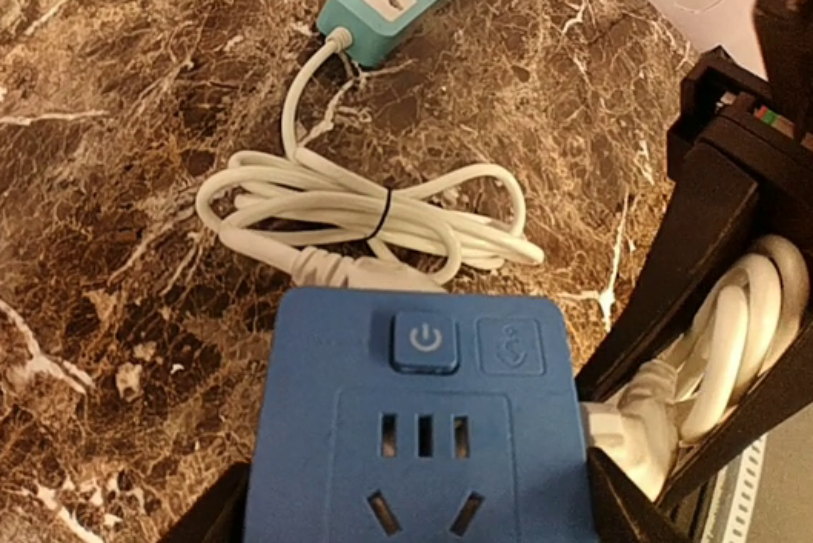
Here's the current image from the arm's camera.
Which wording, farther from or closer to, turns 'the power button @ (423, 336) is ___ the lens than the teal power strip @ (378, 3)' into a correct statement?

closer to

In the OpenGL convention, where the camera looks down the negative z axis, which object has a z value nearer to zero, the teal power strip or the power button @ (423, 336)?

the power button

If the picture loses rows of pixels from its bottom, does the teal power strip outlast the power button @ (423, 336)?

yes

